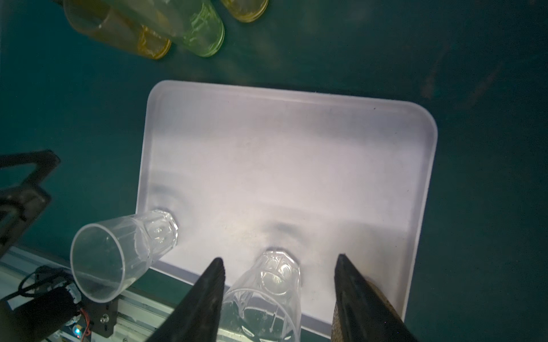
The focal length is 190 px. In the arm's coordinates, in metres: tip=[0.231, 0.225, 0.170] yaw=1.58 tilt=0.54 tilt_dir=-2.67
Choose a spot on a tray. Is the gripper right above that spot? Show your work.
Tray: pixel (297, 171)
Spot straight below the gripper: (305, 200)
Error right in the image ≈ -0.010 m
Error up in the image ≈ 0.035 m
Image right, in the arm's axes = (cos(yaw), sin(yaw)) = (cos(1.58), sin(1.58)) = (-0.009, 1.000)
Image up, in the arm's axes = (-sin(yaw), cos(yaw)) = (-1.000, -0.009)
Move = error right × image right + error up × image up = -0.010 × (-0.009, 1.000) + 0.035 × (-1.000, -0.009) = (-0.035, -0.010) m
Goal = tip + move = (0.231, 0.225) + (-0.035, -0.010) = (0.196, 0.215) m
Distance to move = √((-0.035)² + (-0.010)²) = 0.036 m
Lined up (within 0.02 m)? 0.036 ≥ 0.02, so no
